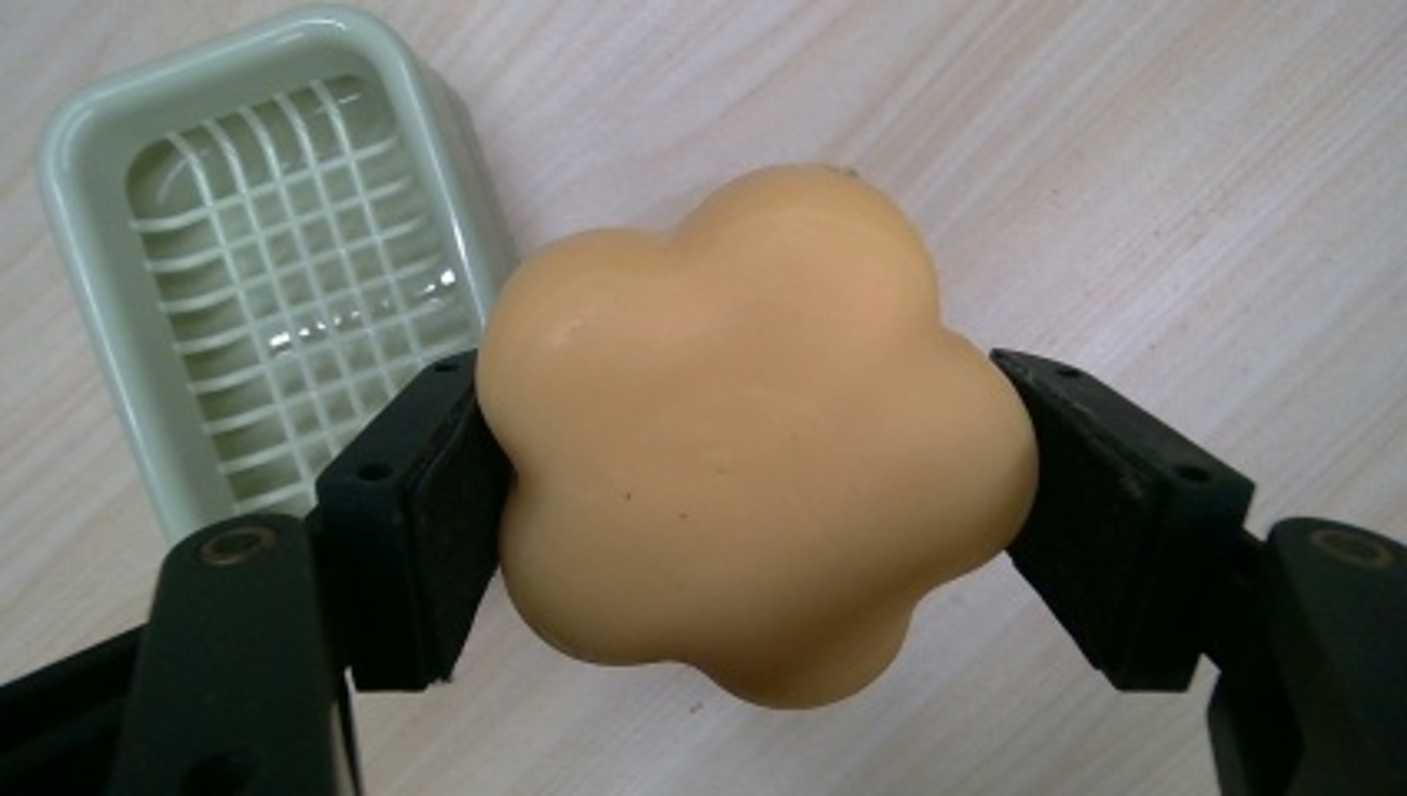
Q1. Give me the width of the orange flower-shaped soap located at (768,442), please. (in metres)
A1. about 0.059 metres

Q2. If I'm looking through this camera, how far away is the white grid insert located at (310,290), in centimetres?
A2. about 17.7 centimetres

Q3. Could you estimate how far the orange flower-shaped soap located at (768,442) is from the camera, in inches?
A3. about 2.9 inches

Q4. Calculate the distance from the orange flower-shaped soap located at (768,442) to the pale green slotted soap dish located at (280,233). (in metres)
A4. about 0.157 metres

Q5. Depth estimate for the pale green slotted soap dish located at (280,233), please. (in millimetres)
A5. about 176 millimetres

